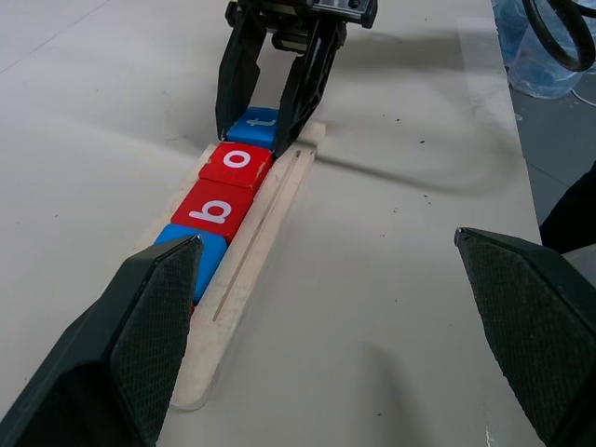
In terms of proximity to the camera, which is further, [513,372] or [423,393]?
[423,393]

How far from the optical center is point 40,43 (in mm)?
325

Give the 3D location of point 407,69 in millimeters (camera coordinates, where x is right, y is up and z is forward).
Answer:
(82, 118, 275)

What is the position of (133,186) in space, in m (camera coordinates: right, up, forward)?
(-0.091, 0.022, 0.204)

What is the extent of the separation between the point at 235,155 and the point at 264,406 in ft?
0.41

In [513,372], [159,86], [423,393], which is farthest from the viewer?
[159,86]

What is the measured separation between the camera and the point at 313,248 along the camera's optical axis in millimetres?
173

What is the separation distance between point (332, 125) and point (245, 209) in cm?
9.1

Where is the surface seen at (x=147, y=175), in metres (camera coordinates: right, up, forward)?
(-0.086, 0.029, 0.209)

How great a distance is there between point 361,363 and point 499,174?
5.28 inches

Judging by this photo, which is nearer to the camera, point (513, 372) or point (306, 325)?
point (513, 372)

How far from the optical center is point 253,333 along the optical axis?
0.15 m

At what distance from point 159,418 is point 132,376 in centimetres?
1.6

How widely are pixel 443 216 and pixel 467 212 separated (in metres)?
0.01

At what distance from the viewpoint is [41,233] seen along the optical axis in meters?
0.18

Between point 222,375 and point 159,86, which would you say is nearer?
point 222,375

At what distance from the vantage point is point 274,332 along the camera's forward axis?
0.480ft

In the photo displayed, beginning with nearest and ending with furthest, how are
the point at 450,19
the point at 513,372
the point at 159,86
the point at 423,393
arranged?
1. the point at 513,372
2. the point at 423,393
3. the point at 159,86
4. the point at 450,19

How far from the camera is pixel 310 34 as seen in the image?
19.7cm

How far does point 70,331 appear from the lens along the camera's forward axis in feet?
0.20

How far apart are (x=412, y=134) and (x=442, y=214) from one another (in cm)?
6.4

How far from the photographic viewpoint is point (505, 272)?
0.262ft

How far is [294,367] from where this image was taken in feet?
0.45
